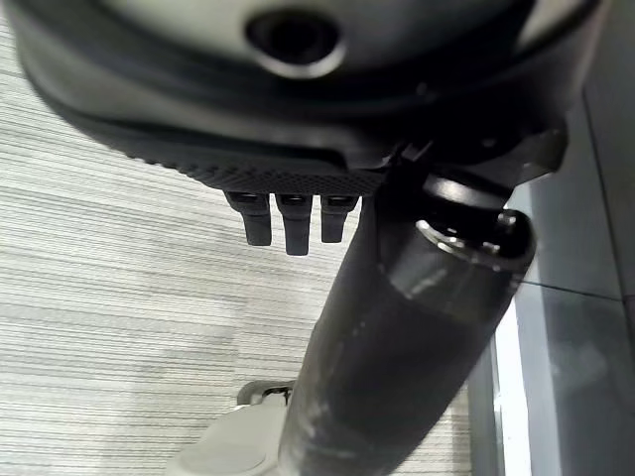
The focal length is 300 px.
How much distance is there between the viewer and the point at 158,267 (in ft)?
1.76

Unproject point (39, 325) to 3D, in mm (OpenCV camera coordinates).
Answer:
(-470, 123, 480)

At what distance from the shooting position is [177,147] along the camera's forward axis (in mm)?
63

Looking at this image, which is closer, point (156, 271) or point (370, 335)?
point (370, 335)

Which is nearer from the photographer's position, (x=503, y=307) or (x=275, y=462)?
(x=503, y=307)

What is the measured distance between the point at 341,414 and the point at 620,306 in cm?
79.2

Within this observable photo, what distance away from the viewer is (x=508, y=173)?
0.218 feet

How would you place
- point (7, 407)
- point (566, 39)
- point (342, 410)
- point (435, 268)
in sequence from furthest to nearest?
point (7, 407), point (342, 410), point (435, 268), point (566, 39)

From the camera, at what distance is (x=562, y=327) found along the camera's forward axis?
0.56 m

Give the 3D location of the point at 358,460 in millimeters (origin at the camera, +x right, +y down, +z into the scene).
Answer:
(9, 73, 104)

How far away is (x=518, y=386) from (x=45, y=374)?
77.2 cm

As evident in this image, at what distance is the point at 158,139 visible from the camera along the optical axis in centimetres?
6.2

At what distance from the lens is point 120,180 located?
0.55 m

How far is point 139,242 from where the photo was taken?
0.54 meters

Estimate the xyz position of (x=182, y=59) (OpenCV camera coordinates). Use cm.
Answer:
(-2.5, -3.2, 5.0)

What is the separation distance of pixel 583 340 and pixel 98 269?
2.920 ft

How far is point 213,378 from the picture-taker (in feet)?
1.71

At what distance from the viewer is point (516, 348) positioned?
0.53m

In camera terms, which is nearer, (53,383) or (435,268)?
(435,268)

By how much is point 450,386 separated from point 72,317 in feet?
2.01

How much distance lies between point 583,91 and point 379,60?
1.14 m

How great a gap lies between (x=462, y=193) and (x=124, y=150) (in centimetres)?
7.8

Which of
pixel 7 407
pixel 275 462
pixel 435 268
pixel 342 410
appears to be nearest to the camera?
pixel 435 268
